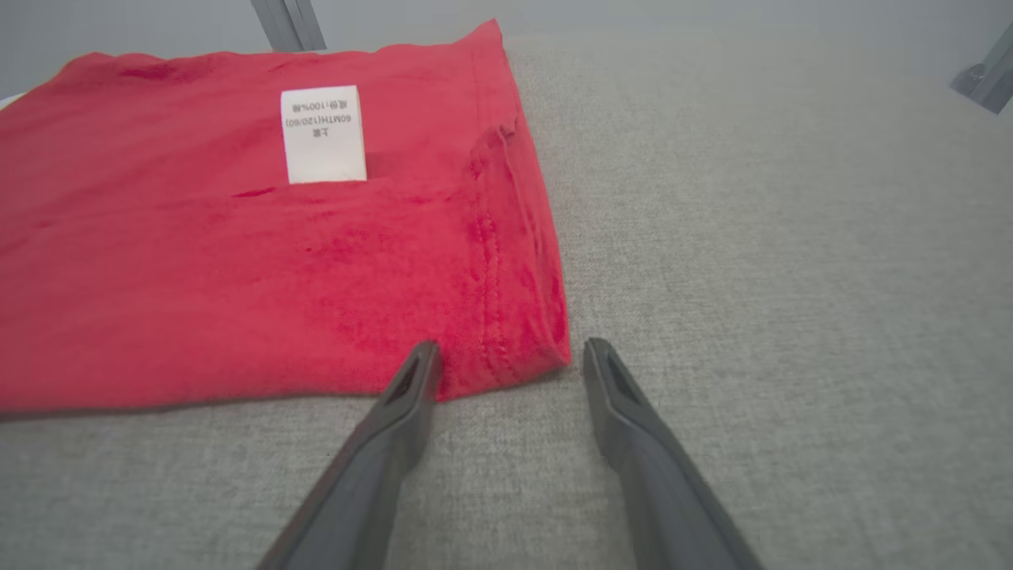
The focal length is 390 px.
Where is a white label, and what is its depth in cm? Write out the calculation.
Pixel: (321, 117)
Edges: (283, 139), (362, 132)
Apparent size = √((362 - 283)² + (139 - 132)²) = 79 px
True size ≈ 2.7 cm
Distance = focal length × true size / apparent size = 390 × 2.7 / 79 = 13.3 cm
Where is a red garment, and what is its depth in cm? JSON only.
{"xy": [209, 283], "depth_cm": 11.7}
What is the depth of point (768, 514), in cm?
8.3
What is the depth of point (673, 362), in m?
0.101
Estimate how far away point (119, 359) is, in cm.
10.3
